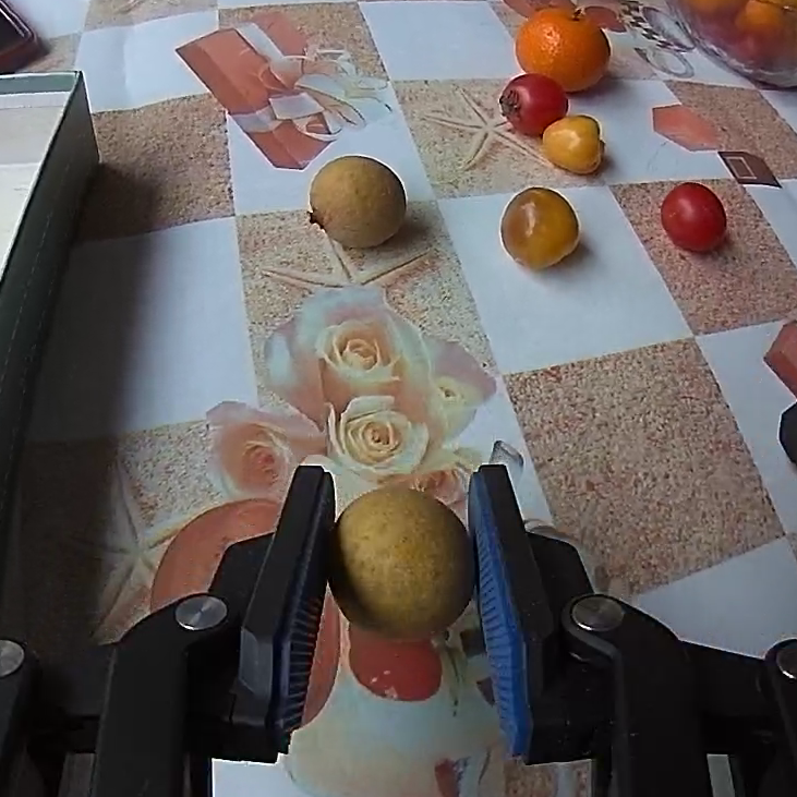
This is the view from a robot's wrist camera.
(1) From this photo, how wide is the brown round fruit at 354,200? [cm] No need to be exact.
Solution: 3
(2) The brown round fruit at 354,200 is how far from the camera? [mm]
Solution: 181
